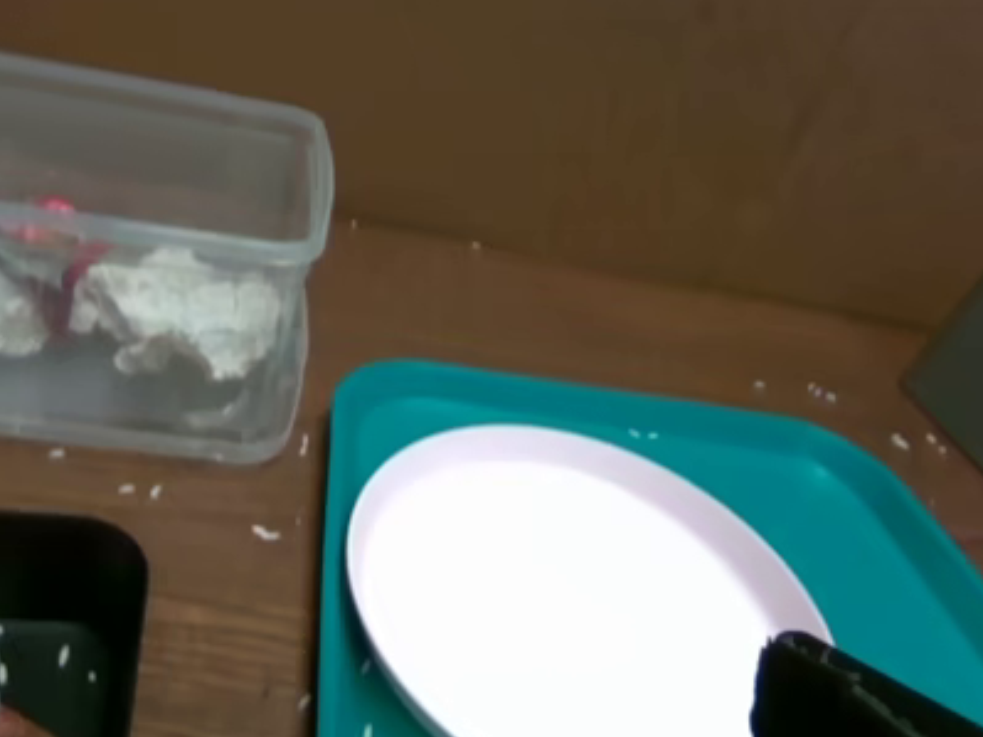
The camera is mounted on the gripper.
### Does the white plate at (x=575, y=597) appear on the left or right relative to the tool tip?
Right.

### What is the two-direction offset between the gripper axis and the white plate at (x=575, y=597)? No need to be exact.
8cm right / 14cm down.

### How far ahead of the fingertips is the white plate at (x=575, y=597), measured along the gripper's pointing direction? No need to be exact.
Approx. 18cm.

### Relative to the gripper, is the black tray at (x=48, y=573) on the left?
Yes.

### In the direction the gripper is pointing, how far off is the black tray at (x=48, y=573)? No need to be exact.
Approx. 13cm.

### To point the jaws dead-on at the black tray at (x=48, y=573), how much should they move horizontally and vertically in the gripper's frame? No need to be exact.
10cm left / 9cm down.

